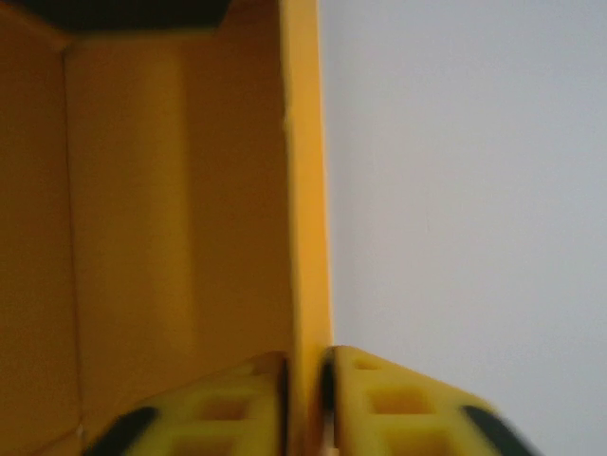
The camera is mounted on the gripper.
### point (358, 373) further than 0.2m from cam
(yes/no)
no

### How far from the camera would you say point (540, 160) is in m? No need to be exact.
0.40

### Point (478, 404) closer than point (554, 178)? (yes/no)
yes

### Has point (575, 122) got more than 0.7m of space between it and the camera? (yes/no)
no

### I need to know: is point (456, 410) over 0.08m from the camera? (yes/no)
no

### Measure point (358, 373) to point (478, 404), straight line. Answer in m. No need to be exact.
0.02

